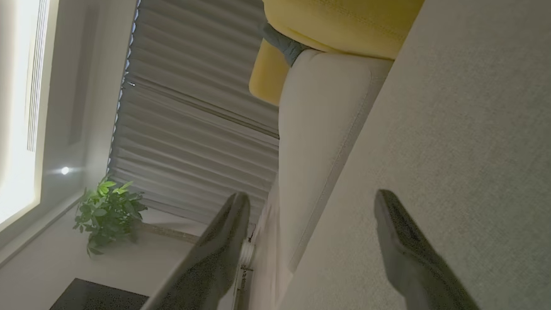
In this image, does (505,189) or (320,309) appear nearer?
(505,189)

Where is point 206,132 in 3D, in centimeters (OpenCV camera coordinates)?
(-86.9, -28.7, 407.5)

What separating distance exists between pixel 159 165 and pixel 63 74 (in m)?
1.438

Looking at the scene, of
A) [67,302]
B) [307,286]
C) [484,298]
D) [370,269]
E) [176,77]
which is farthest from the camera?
[176,77]

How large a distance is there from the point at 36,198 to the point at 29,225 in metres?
0.342

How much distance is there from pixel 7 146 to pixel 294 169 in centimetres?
328.1

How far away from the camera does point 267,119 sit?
4.012m

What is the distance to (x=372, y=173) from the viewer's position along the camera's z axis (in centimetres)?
33.3

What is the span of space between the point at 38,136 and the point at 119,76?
1119 mm

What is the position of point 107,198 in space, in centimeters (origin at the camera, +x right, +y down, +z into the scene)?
(-183.3, 47.9, 354.9)

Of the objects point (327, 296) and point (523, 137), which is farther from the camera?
point (327, 296)

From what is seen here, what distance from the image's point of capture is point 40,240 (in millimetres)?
3318

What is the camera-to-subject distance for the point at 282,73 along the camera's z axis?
9.464ft

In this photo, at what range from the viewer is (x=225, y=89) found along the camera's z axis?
154.11 inches

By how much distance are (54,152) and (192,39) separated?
6.531 ft

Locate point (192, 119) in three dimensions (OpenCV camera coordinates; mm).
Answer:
(-1027, -439, 4033)

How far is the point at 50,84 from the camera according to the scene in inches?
125.11

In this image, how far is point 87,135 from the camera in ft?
13.640

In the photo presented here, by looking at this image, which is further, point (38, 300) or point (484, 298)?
point (38, 300)

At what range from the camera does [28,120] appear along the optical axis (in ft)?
10.405

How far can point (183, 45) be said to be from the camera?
3.775 m

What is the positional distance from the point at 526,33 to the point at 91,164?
4.847m

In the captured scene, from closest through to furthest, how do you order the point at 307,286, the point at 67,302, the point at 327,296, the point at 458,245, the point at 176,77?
the point at 458,245 → the point at 327,296 → the point at 307,286 → the point at 67,302 → the point at 176,77
